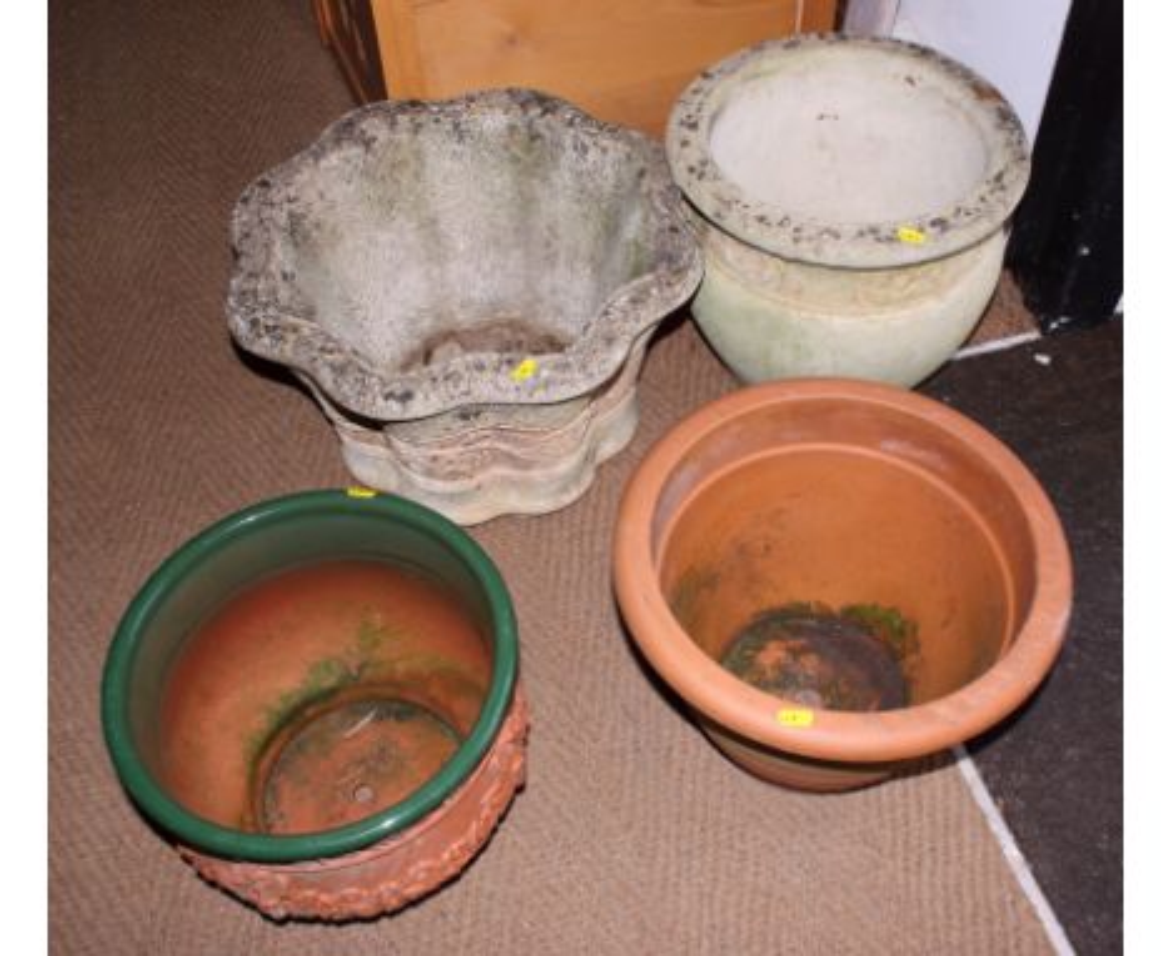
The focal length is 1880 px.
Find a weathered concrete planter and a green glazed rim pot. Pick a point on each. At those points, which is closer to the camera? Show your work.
Weathered concrete planter: pixel (469, 291), depth ≈ 180.3 cm
Green glazed rim pot: pixel (299, 539), depth ≈ 145.2 cm
Compare the depths: 145.2 < 180.3
Closer to the camera: green glazed rim pot
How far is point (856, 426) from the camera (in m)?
1.49
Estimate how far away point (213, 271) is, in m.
1.98
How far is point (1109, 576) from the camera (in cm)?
169.2
